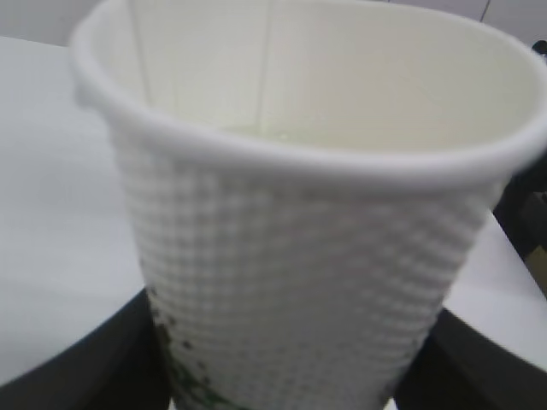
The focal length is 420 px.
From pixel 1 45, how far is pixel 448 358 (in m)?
0.538

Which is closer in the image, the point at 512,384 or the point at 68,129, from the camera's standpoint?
the point at 512,384

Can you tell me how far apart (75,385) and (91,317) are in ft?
0.516

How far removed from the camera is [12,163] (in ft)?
0.968

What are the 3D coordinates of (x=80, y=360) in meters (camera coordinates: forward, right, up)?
(0.067, -0.030, -0.027)

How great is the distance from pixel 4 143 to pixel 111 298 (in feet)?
0.586

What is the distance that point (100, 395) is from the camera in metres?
0.061

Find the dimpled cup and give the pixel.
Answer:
[298, 255]

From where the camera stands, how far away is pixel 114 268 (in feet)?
0.758

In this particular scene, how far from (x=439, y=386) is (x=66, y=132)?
1.114 ft

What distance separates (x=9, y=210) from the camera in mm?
255

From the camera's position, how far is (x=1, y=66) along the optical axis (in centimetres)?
41.9

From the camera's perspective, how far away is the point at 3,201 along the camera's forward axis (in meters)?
0.261

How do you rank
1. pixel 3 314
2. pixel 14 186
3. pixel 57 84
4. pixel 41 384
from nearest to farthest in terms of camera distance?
pixel 41 384
pixel 3 314
pixel 14 186
pixel 57 84

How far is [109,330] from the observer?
0.075 metres

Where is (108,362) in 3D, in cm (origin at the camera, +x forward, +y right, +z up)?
(6.6, -2.6, -2.7)

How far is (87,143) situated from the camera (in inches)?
13.02

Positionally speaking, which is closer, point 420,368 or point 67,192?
point 420,368
